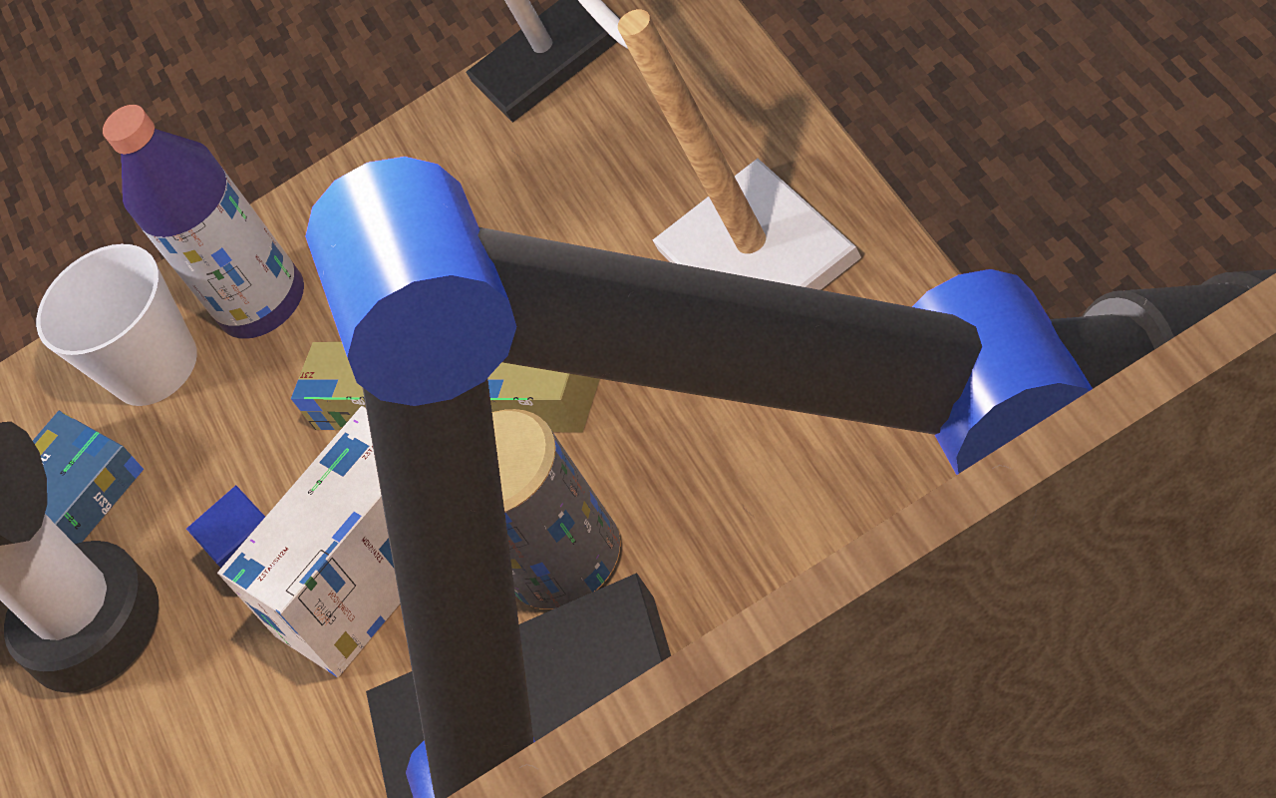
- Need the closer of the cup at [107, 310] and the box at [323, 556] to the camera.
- the box
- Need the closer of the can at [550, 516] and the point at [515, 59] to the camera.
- the can at [550, 516]
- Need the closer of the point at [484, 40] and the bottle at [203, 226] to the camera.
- the bottle at [203, 226]
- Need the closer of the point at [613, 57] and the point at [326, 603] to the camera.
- the point at [326, 603]
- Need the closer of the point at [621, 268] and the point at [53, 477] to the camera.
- the point at [621, 268]
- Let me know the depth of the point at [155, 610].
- 1.71 m
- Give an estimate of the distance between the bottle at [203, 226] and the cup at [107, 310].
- 0.14 m
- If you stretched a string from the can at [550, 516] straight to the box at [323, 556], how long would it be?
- 0.15 m
